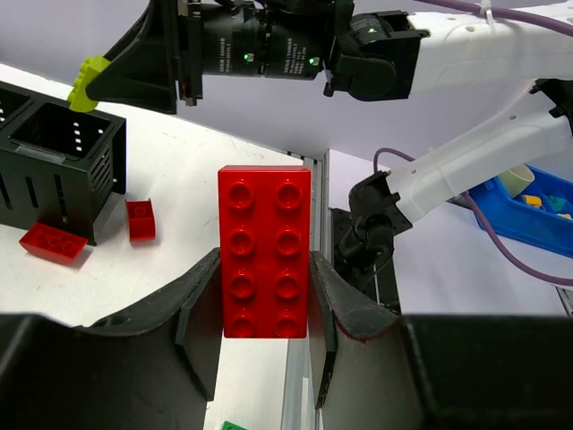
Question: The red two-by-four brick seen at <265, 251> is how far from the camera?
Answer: The depth is 12.4 cm.

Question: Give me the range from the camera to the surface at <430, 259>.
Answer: Somewhere near 64.0 cm.

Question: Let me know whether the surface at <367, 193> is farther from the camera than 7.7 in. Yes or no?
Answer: yes

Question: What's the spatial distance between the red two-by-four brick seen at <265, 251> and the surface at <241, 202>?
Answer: Roughly 1.9 cm in a straight line.

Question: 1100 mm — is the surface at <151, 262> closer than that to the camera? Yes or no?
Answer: yes

